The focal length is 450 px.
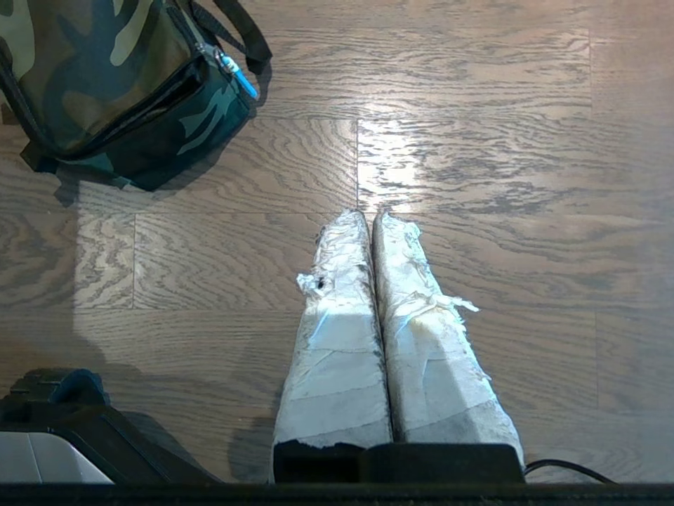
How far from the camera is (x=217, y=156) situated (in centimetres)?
60.6

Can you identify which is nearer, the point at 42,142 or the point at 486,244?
the point at 42,142

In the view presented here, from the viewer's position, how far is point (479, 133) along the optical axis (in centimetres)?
60.8

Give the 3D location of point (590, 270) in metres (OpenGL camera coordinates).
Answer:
(0.333, -0.023, -0.598)

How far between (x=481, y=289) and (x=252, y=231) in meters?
0.312

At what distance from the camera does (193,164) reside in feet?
1.983

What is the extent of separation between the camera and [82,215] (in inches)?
23.65

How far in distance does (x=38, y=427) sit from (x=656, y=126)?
2.529 feet

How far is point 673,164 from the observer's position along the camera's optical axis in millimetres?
606

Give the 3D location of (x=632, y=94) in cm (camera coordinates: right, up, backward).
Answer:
(39.7, 21.3, -61.2)

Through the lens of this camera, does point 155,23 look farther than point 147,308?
No

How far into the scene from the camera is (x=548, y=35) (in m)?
0.617

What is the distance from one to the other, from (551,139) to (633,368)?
31.9cm

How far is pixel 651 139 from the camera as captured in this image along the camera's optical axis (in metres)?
0.608

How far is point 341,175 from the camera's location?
1.985 ft

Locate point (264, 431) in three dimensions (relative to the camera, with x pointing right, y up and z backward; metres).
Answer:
(-0.095, -0.232, -0.585)

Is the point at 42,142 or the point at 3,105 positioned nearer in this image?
the point at 42,142

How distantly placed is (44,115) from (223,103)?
180 mm

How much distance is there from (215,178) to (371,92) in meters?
0.239

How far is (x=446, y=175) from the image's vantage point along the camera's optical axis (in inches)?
23.80

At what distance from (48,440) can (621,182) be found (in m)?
0.695
